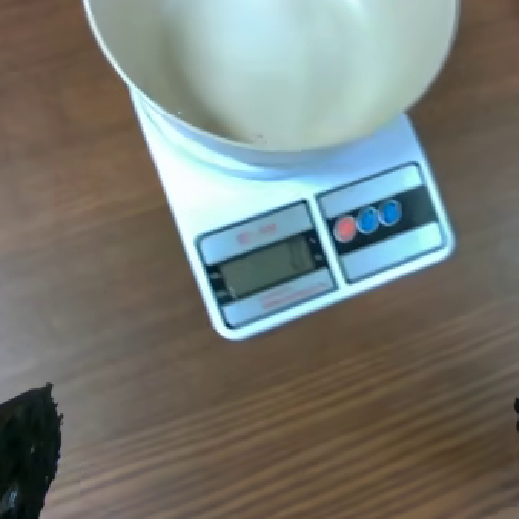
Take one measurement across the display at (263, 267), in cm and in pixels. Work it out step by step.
True size ≈ 5.0 cm
Edge pixels: (226, 283), (309, 250)
Size in the image = √((309 − 226)² + (283 − 250)²) = 89 px
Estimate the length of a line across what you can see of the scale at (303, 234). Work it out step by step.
True size ≈ 15.0 cm
Edge pixels: (176, 220), (415, 135)
Size in the image = √((415 − 176)² + (220 − 135)²) = 254 px
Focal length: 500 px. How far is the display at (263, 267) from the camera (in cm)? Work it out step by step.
Depth = focal length × true size / size in the image = 500 × 5.0 / 89 = 28.1 cm
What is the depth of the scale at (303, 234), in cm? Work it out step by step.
Depth = focal length × true size / size in the image = 500 × 15.0 / 254 = 29.5 cm
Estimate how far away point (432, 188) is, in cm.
30.3
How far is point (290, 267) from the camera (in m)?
0.285
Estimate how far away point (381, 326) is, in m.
0.305
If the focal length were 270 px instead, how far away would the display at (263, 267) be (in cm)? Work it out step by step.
Depth = focal length × true size / size in the image = 270 × 5.0 / 89 = 15.2 cm
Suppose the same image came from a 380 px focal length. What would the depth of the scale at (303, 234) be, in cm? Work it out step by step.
Depth = focal length × true size / size in the image = 380 × 15.0 / 254 = 22.4 cm
